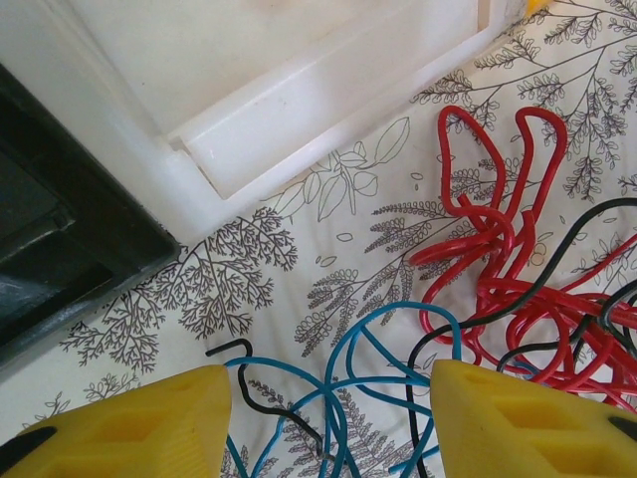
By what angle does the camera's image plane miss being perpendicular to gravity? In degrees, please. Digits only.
7
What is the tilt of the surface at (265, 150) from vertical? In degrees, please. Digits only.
52
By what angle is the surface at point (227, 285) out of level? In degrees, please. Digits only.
0
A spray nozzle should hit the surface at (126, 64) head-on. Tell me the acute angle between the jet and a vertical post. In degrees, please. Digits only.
5
